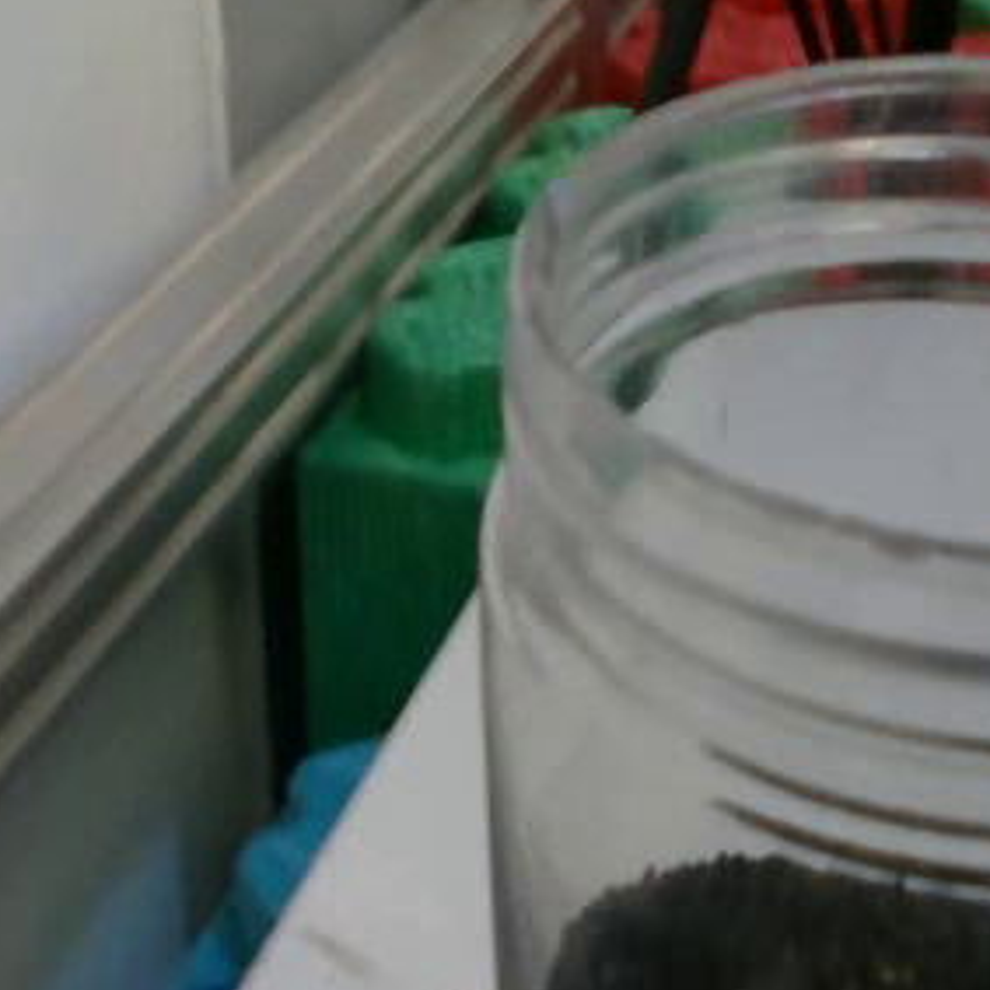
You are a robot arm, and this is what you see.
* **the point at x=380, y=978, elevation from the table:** 0.0 cm
